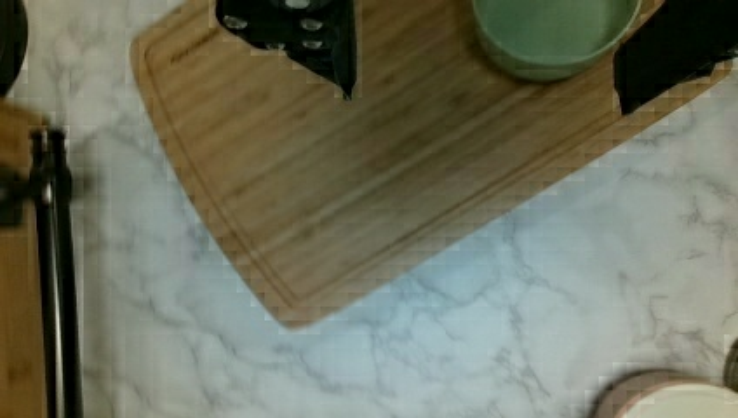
The spot at pixel (75, 21) or the spot at pixel (583, 108), farther from camera?
a: the spot at pixel (75, 21)
b: the spot at pixel (583, 108)
=> a
What's the z-distance of the spot at pixel (679, 363) from the camera?
a: 11.8 centimetres
b: 73.0 centimetres
c: 39.8 centimetres
d: 21.6 centimetres
=> c
Is distance camera to the spot at pixel (357, 328) smaller than 82 centimetres?
a: No
b: Yes
=> b
How far from the camera would you say the spot at pixel (686, 303) is?
a: 40.0 centimetres
b: 78.2 centimetres
c: 298.6 centimetres
d: 152.8 centimetres
=> a
Distance, the spot at pixel (686, 303) to the spot at pixel (707, 345)?
a: 3.3 centimetres
b: 1.8 centimetres
=> a
